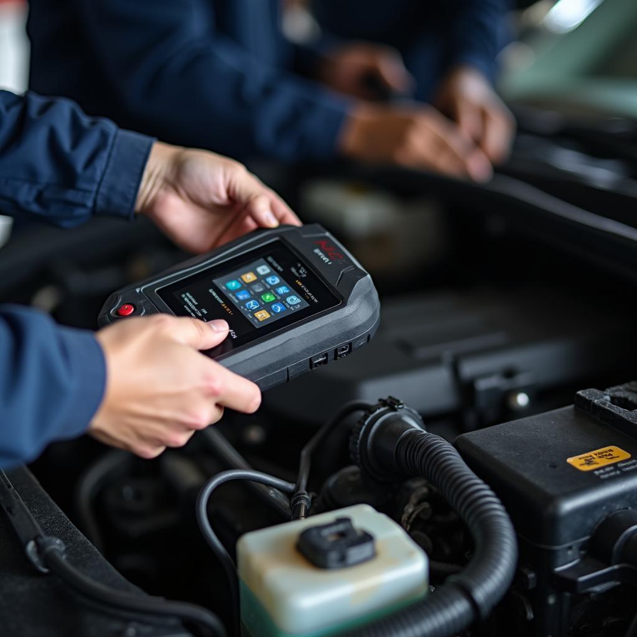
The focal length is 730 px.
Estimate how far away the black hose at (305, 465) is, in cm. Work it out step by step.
Edge pixels: (365, 401), (292, 519)
Real span ≈ 13.5 cm
Apparent span = √((365 − 292)² + (519 − 401)²) = 139 px
Distance = focal length × real span ÷ apparent span = 730 × 13.5 ÷ 139 = 70.9 cm
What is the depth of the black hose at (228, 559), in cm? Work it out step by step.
Edge pixels: (292, 483), (234, 634)
Real span ≈ 13.0 cm
Apparent span = √((292 − 234)² + (634 − 483)²) = 162 px
Distance = focal length × real span ÷ apparent span = 730 × 13.0 ÷ 162 = 58.6 cm
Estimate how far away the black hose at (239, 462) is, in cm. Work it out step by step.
Edge pixels: (204, 430), (290, 514)
Real span ≈ 13.4 cm
Apparent span = √((290 − 204)² + (514 − 430)²) = 120 px
Distance = focal length × real span ÷ apparent span = 730 × 13.4 ÷ 120 = 81.5 cm
